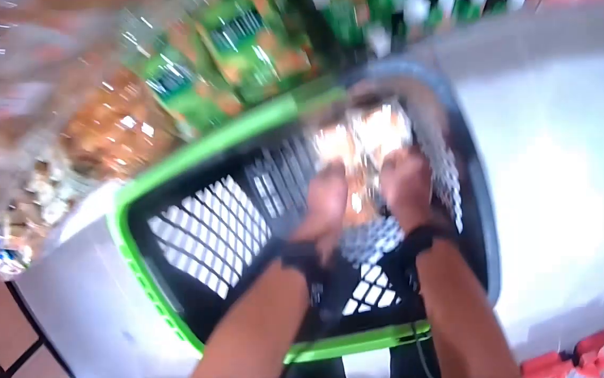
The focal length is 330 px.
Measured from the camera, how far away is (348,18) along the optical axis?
0.956 ft

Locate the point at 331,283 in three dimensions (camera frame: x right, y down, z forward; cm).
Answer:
(3.2, 10.3, 34.5)

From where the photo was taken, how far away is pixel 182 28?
0.312 metres

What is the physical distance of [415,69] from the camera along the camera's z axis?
31.7 centimetres

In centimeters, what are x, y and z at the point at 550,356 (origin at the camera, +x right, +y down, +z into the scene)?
(99.6, 64.2, 88.9)

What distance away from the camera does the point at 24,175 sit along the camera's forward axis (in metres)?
0.532

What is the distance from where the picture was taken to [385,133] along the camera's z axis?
761 mm

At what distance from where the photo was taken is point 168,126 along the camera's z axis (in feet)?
1.360

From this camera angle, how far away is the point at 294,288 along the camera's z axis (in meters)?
0.312

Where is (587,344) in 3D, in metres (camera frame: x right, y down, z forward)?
(1.161, 0.593, 0.821)

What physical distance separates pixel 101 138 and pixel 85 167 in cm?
10.4

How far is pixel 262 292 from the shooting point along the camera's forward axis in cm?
30.4

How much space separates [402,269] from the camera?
34.4cm
